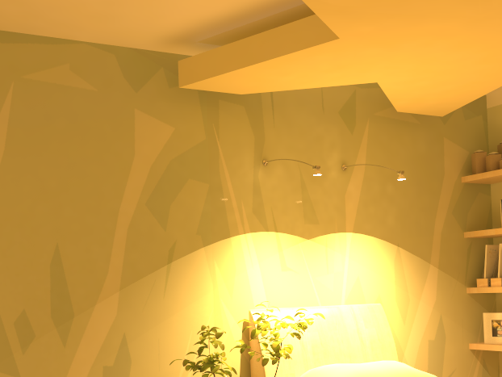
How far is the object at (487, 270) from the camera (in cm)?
512.3
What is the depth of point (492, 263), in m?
5.079
